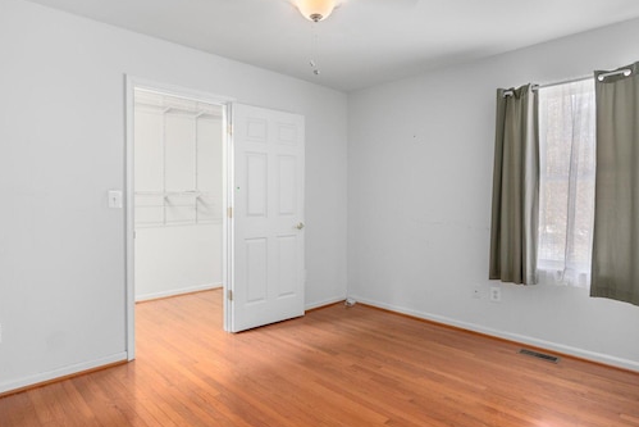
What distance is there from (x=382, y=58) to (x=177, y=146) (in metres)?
3.04

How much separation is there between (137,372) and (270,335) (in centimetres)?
119

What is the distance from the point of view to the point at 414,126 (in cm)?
421

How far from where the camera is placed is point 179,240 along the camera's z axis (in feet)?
17.5

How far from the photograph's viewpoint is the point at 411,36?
10.4 ft

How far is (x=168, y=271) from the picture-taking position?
17.1 feet

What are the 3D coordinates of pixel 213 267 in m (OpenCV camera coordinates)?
(-1.50, 0.76, 5.64)

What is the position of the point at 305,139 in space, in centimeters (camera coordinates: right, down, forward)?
(-16, -82, 441)

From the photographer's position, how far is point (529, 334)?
11.2 ft

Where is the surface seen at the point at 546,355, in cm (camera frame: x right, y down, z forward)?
(183, 115, 321)

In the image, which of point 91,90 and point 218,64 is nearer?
point 91,90

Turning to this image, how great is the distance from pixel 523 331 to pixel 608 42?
2.37 metres

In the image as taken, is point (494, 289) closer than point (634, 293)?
No

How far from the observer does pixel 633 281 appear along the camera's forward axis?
8.95ft

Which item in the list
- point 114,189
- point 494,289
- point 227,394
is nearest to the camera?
point 227,394

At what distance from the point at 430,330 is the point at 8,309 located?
3.39m

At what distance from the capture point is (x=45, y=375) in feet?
8.91

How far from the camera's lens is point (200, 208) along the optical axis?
18.3ft

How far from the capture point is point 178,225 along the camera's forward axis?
5.34 m

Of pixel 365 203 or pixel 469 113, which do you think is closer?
pixel 469 113

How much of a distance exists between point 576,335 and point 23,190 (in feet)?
13.7

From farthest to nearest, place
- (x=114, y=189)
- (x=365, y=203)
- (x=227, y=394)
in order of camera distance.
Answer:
(x=365, y=203) > (x=114, y=189) > (x=227, y=394)

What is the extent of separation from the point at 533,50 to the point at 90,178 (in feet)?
12.0
